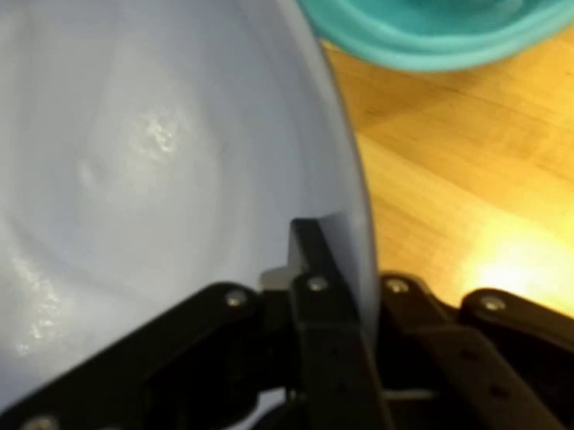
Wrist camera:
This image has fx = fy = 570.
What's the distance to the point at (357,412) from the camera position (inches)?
The z-distance from the camera to the point at (357,412) is 3.3 inches.
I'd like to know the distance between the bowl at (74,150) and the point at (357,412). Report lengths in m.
The estimated distance from the point at (357,412) to the bowl at (74,150) is 0.196 meters.
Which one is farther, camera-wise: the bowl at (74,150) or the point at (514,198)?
As for the bowl at (74,150) and the point at (514,198), the farther away is the point at (514,198).
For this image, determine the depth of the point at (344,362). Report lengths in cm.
Measured from the camera, the point at (344,362) is 9.6 centimeters away.
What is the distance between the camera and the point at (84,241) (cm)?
In this image, the depth of the point at (84,241) is roughly 24.8 centimeters.
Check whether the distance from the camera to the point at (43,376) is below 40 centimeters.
yes
